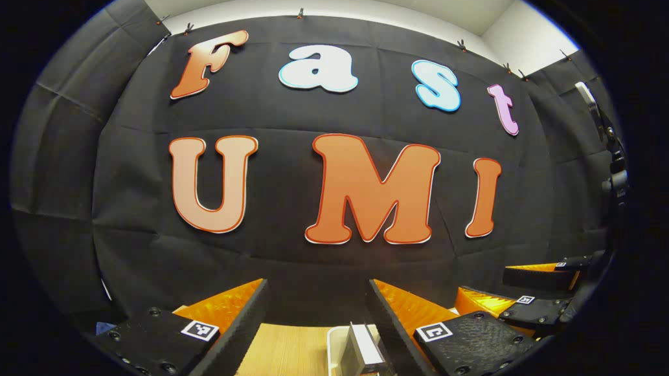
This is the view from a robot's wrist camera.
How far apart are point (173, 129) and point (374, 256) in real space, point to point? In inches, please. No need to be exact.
about 30 inches

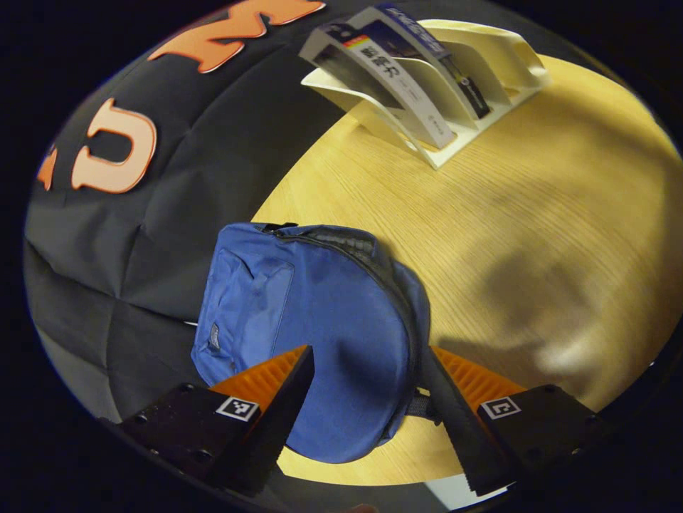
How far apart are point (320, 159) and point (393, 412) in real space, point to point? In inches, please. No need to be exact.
about 22 inches

